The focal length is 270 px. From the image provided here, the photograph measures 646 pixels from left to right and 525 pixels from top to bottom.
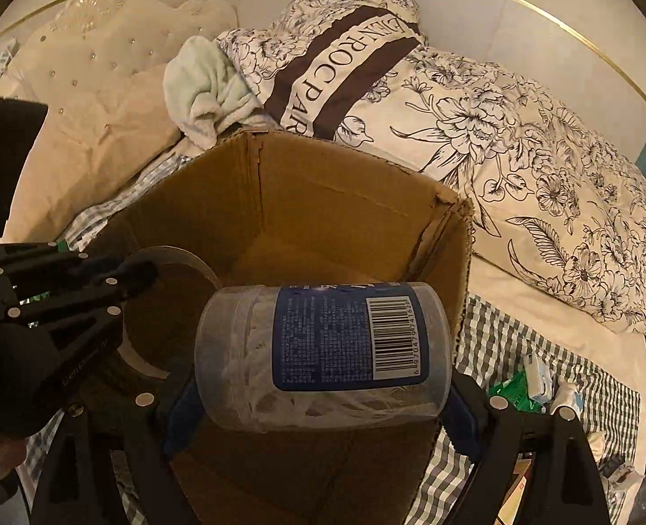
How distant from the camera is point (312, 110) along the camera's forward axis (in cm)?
34.1

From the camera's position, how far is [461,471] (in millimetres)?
188

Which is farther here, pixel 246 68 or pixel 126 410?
pixel 246 68

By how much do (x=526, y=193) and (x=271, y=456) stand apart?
431mm

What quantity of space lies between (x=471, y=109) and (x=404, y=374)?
38.7 cm

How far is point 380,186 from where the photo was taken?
0.756 feet

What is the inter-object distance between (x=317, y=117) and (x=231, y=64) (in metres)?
0.298

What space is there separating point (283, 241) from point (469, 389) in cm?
29.3

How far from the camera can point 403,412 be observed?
78mm

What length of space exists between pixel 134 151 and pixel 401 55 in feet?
1.561

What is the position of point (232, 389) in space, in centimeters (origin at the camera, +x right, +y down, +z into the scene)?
(-2.9, 4.0, 7.7)

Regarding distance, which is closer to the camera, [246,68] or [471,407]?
[471,407]

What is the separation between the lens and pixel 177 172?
19.2 centimetres

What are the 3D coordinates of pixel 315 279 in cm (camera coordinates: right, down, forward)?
(-0.9, 1.9, 31.4)

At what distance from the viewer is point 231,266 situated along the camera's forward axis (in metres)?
0.314

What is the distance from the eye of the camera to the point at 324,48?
311 millimetres

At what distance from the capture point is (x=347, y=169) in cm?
23.3

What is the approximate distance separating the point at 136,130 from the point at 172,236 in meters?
0.360

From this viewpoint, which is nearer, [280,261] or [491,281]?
[280,261]

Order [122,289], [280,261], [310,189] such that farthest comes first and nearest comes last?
[280,261]
[310,189]
[122,289]

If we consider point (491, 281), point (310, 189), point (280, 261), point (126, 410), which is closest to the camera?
point (126, 410)

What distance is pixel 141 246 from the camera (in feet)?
0.598

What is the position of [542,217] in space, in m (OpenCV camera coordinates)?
(0.309, -0.066, 0.292)
